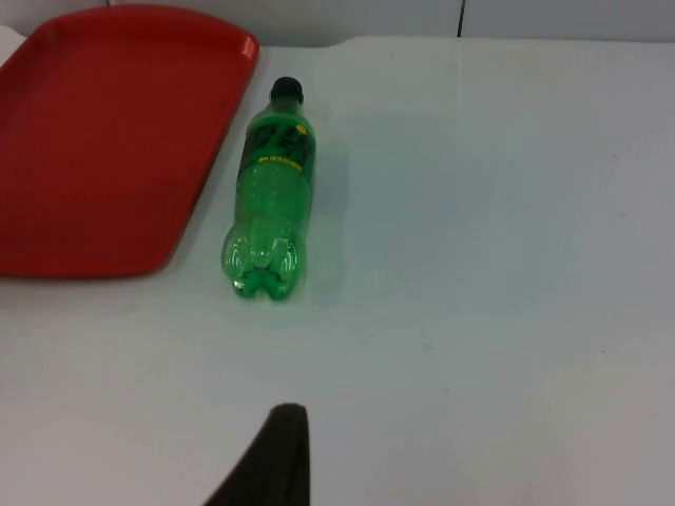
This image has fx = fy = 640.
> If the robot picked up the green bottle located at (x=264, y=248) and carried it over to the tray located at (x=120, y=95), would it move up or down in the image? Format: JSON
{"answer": "up"}
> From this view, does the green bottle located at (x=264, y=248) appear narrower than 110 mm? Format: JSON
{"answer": true}
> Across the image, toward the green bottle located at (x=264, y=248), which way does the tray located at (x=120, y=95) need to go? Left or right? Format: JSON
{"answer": "right"}
